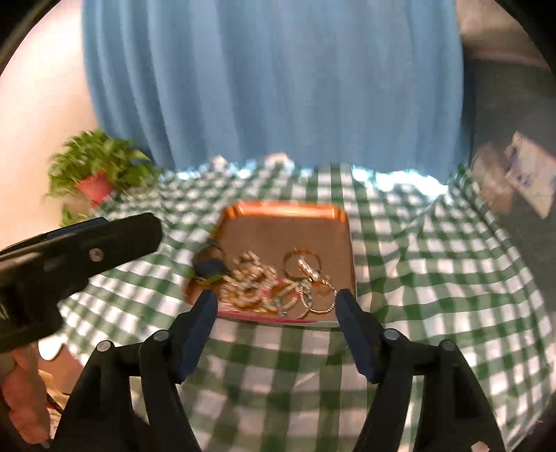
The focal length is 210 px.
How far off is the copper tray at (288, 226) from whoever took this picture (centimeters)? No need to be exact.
Roughly 41 centimeters.

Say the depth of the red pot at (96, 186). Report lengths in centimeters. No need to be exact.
That's 50 centimeters.

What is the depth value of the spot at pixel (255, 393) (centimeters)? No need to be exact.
19 centimeters or so.

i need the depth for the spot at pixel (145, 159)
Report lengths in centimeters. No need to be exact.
About 60 centimeters from the camera.

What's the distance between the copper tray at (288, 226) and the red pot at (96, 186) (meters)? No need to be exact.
Looks like 0.64 meters.

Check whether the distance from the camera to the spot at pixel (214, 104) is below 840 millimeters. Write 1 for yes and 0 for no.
1

